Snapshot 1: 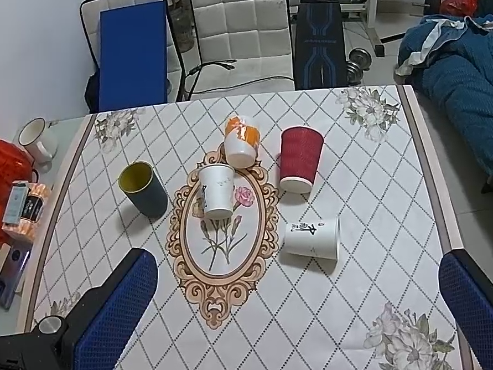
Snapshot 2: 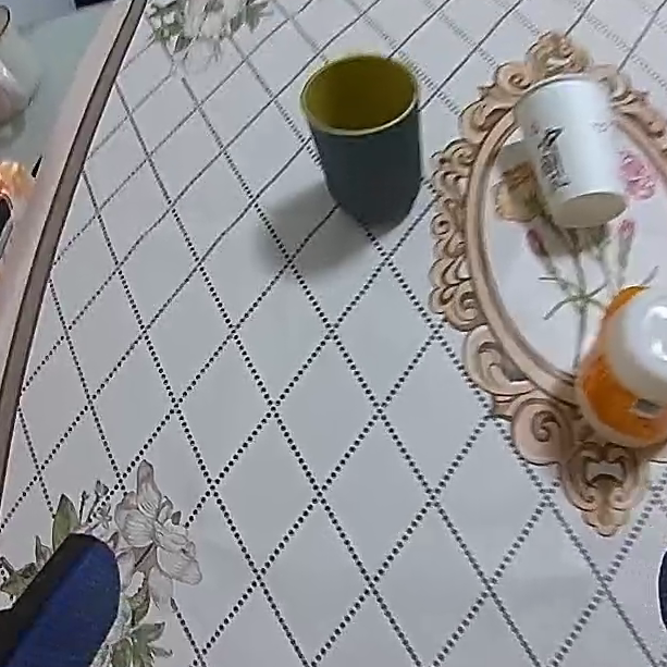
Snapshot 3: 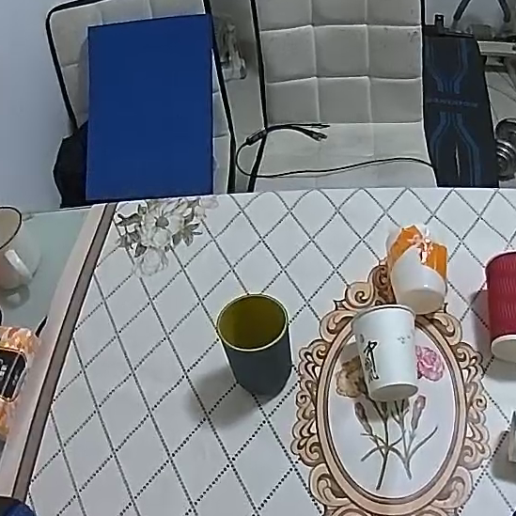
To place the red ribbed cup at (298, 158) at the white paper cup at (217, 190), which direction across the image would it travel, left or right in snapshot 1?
left

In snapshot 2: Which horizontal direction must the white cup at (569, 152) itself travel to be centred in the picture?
left

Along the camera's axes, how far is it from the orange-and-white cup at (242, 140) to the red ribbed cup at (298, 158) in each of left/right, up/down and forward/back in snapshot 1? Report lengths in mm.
112 right, 35 down and 32 back

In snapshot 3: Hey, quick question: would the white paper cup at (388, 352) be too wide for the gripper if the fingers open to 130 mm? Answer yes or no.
No

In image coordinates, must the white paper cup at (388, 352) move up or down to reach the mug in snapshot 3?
up

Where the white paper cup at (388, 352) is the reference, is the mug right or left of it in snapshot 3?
left

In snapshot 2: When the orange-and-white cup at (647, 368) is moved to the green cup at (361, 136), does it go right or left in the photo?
left

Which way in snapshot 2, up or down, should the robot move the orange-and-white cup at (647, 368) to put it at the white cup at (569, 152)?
up

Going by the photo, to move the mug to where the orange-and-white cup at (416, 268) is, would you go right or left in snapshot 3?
right

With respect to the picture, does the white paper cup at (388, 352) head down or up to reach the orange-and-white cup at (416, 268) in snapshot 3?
up

